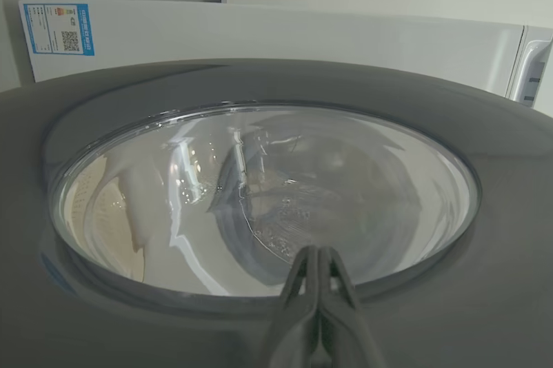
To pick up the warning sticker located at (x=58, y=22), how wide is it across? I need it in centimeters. about 6.1 centimeters
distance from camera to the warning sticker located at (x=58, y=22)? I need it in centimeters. about 42.2 centimeters
